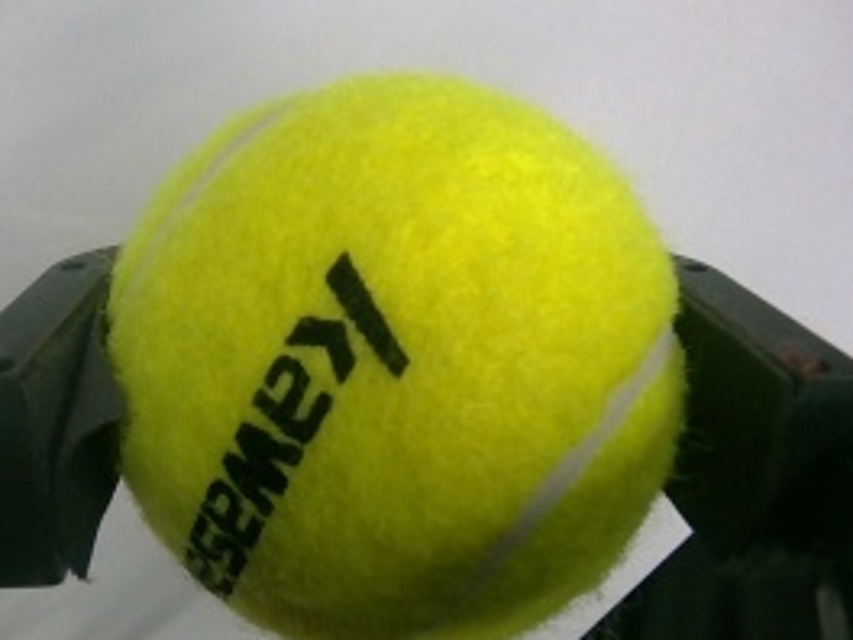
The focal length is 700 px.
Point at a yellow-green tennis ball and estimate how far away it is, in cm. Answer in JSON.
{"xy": [395, 357], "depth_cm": 6.4}
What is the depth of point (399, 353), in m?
0.064
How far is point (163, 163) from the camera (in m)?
0.170
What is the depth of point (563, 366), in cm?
6.6
